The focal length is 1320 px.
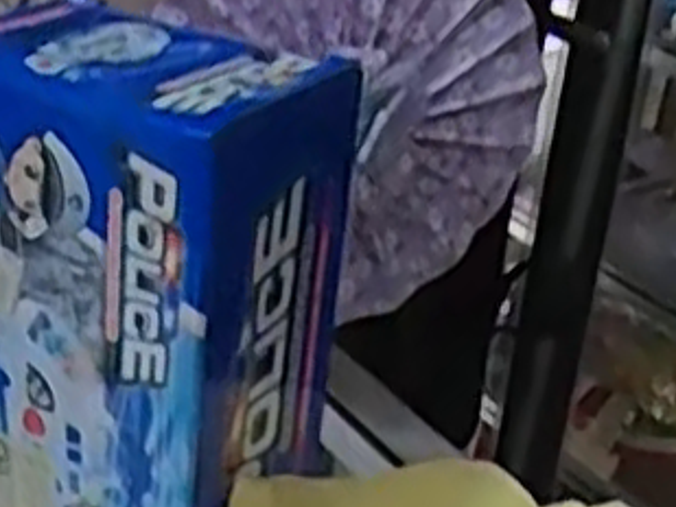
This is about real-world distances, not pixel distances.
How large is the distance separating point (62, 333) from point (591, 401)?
120.3 centimetres

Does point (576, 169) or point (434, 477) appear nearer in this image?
point (434, 477)

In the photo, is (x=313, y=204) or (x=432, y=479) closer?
(x=313, y=204)

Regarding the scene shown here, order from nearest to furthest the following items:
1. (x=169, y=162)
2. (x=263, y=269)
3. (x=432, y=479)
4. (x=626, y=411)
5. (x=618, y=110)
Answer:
(x=169, y=162)
(x=263, y=269)
(x=432, y=479)
(x=618, y=110)
(x=626, y=411)

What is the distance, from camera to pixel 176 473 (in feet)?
1.31

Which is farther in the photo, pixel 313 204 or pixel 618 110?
pixel 618 110

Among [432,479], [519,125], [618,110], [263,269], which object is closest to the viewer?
[263,269]

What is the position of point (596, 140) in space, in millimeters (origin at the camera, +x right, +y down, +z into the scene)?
(205, -89, 1079)

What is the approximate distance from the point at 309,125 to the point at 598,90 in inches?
28.42

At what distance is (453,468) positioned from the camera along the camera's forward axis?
52.7cm

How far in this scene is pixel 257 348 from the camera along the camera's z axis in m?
0.41

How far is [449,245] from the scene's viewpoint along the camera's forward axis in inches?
23.04

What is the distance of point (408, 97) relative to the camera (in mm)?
511

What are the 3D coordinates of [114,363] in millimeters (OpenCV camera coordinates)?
(-67, 33, 391)

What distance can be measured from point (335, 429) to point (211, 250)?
8.14 inches

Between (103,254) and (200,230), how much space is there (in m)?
0.04

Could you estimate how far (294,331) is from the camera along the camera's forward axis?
436 mm

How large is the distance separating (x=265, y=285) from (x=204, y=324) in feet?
0.13

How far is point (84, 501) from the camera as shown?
0.42 meters

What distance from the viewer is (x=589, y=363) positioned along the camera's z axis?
5.067ft

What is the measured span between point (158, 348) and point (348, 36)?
0.20 meters

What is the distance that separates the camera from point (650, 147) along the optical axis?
151.2 cm

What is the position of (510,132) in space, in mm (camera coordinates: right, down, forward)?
(74, -52, 582)
